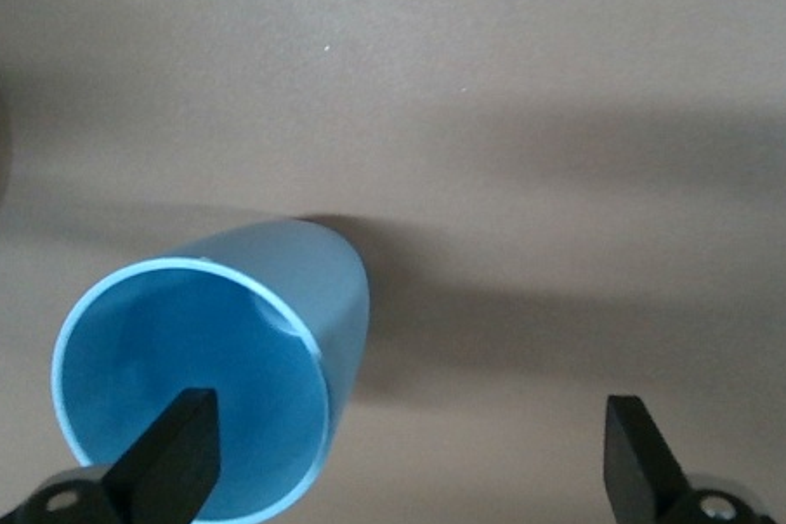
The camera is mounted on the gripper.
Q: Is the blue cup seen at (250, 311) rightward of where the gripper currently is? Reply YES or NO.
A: NO.
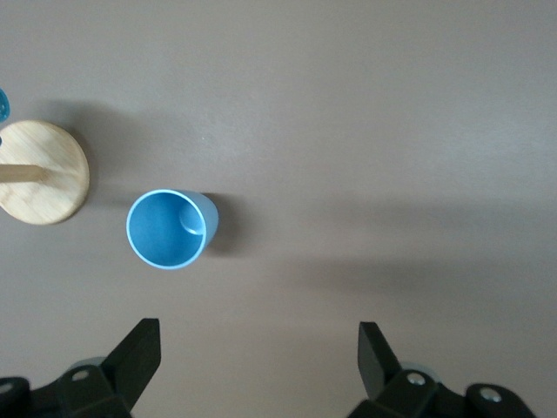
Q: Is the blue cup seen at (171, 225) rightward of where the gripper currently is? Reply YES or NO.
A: NO.
